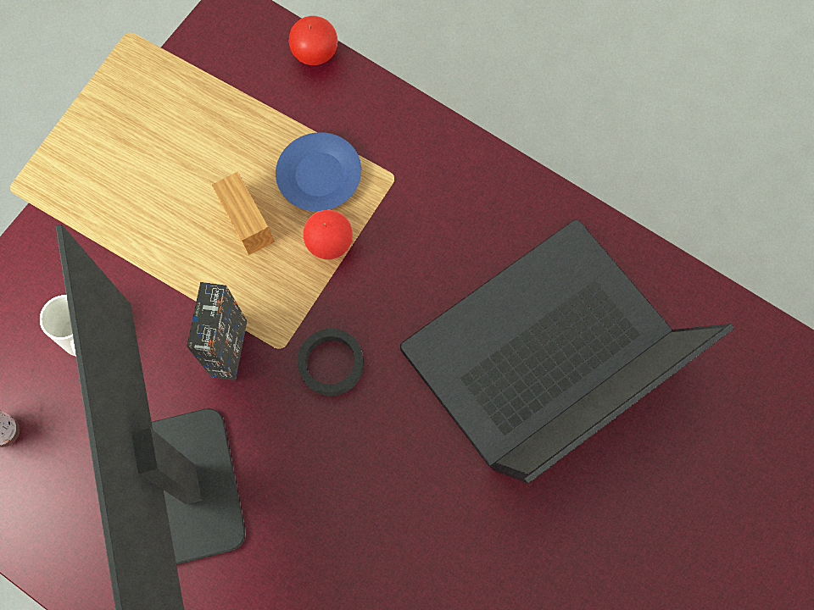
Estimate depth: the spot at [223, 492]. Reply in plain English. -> I'd estimate 1.75 metres.
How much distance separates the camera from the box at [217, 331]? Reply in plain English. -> 1.66 metres, roughly.
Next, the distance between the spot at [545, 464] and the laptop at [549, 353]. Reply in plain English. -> About 0.29 metres, straight-line.
